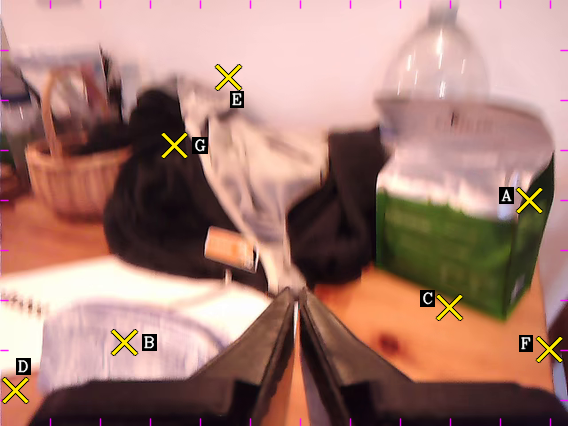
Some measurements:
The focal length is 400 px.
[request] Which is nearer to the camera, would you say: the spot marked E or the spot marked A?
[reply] spot marked A
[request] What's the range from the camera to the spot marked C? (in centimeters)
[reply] 47.8
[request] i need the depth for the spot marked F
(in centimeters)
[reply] 41.9
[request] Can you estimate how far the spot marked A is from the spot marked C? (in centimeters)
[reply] 15.1
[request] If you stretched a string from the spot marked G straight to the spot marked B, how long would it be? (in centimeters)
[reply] 41.8
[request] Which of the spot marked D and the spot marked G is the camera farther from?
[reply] spot marked G
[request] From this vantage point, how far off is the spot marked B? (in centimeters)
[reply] 34.2
